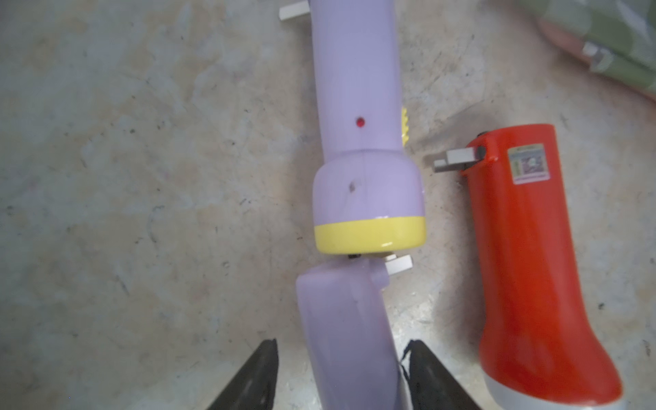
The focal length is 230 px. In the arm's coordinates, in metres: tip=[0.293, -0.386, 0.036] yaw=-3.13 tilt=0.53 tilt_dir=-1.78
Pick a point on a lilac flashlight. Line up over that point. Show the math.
Lilac flashlight: pixel (337, 301)
Where the gripper would land: (336, 347)
Gap right in the image ~ -0.001 m
Gap up in the image ~ 0.021 m
Image right, in the arm's axes = (cos(yaw), sin(yaw)) = (cos(-3.13), sin(-3.13)) = (-1.000, -0.012)
Image up, in the arm's axes = (-sin(yaw), cos(yaw)) = (0.012, -1.000)
Move = gap right * image right + gap up * image up = -0.001 * (-1.000, -0.012) + 0.021 * (0.012, -1.000) = (0.001, -0.021) m
New position = tip + move = (0.293, -0.386) + (0.001, -0.021) = (0.294, -0.407) m
Distance to move = sqrt(0.001**2 + (-0.021)**2) = 0.021 m
Lined up before moving (within 0.02 m)? 0.021 >= 0.02, so no
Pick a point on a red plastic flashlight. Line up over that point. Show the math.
Red plastic flashlight: pixel (525, 265)
Where the gripper would land: (336, 347)
Gap right in the image ~ 0.076 m
Gap up in the image ~ 0.032 m
Image right, in the arm's axes = (cos(yaw), sin(yaw)) = (cos(-3.13), sin(-3.13)) = (-1.000, -0.012)
Image up, in the arm's axes = (-sin(yaw), cos(yaw)) = (0.012, -1.000)
Move = gap right * image right + gap up * image up = 0.076 * (-1.000, -0.012) + 0.032 * (0.012, -1.000) = (-0.076, -0.033) m
New position = tip + move = (0.293, -0.386) + (-0.076, -0.033) = (0.217, -0.419) m
Distance to move = sqrt((-0.076)**2 + (-0.033)**2) = 0.083 m
Lined up before moving (within 0.02 m)? 0.083 >= 0.02, so no
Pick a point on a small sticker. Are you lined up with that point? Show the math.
Small sticker: pixel (529, 163)
Where the gripper would land: (336, 347)
Gap right in the image ~ 0.080 m
Gap up in the image ~ 0.071 m
Image right, in the arm's axes = (cos(yaw), sin(yaw)) = (cos(-3.13), sin(-3.13)) = (-1.000, -0.012)
Image up, in the arm's axes = (-sin(yaw), cos(yaw)) = (0.012, -1.000)
Move = gap right * image right + gap up * image up = 0.080 * (-1.000, -0.012) + 0.071 * (0.012, -1.000) = (-0.079, -0.072) m
New position = tip + move = (0.293, -0.386) + (-0.079, -0.072) = (0.214, -0.458) m
Distance to move = sqrt((-0.079)**2 + (-0.072)**2) = 0.107 m
Lined up (within 0.02 m)? 0.107 >= 0.02, so no
